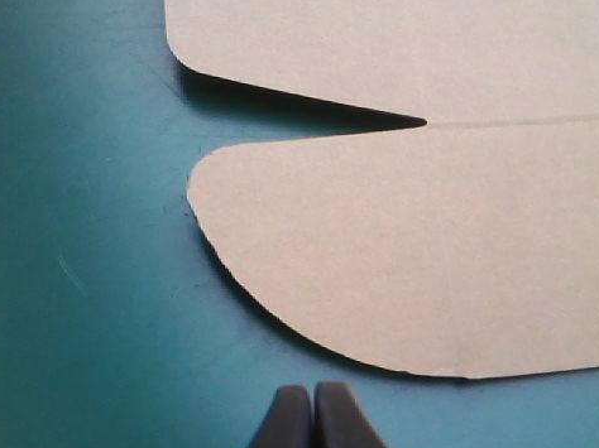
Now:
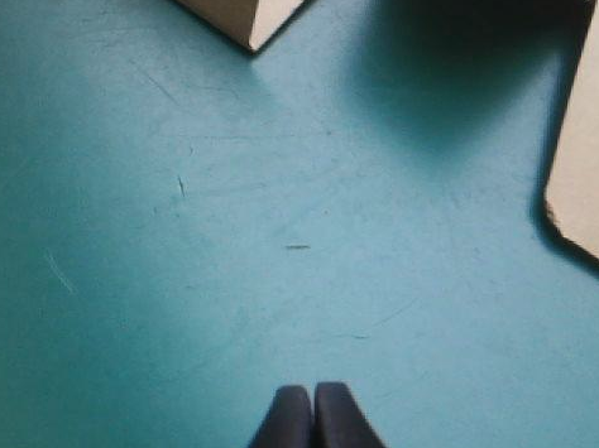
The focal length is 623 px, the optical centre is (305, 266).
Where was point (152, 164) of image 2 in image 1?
[161, 163]
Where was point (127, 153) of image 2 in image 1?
[136, 152]
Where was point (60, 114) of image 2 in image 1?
[69, 113]
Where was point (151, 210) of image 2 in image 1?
[159, 209]
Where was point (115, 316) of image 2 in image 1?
[124, 314]
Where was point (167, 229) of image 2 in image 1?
[176, 227]
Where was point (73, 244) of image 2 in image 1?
[83, 242]
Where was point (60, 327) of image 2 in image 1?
[69, 325]
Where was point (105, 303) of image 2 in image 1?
[114, 301]
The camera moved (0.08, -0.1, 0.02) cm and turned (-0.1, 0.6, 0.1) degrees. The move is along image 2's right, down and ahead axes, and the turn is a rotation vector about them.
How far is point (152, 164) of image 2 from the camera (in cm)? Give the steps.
In image 1: (161, 163)
Lens distortion: small
With the camera's turn undone = (161, 163) rotated by (0.1, -0.6, -0.1) degrees = (154, 162)
Parallax in x = 154 - 152 = 2 px, too small to triangulate
Depth by eye ≈ 24.2 cm
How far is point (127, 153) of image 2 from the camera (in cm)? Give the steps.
In image 1: (136, 152)
Lens distortion: small
With the camera's turn undone = (136, 152) rotated by (0.1, -0.6, -0.1) degrees = (129, 151)
Parallax in x = 129 - 127 = 2 px, too small to triangulate
Depth by eye ≈ 24.3 cm
